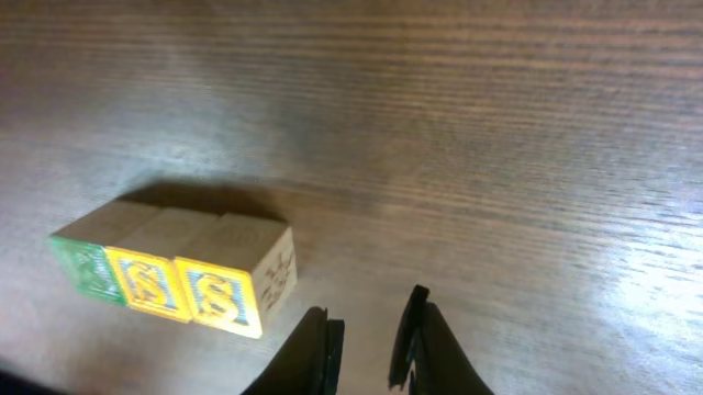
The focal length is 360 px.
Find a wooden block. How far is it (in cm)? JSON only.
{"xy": [140, 256], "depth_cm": 12.8}
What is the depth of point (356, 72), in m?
0.104
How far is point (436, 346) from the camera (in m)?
0.068
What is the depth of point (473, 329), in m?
0.134
